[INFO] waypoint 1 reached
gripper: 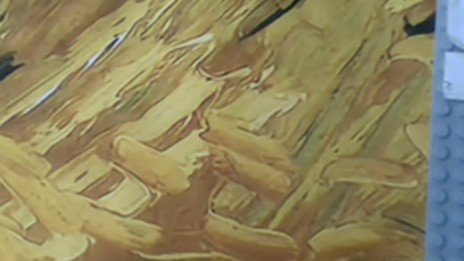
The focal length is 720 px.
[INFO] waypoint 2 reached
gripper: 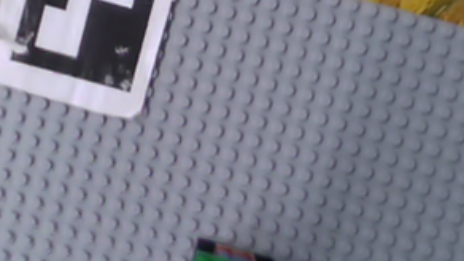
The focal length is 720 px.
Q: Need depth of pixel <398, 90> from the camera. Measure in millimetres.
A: 295
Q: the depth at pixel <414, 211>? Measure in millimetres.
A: 297
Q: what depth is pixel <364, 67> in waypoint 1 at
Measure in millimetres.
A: 269
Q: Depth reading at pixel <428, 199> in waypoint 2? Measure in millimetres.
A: 298
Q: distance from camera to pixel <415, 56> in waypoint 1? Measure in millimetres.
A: 270
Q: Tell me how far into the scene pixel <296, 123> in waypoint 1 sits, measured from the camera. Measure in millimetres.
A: 268
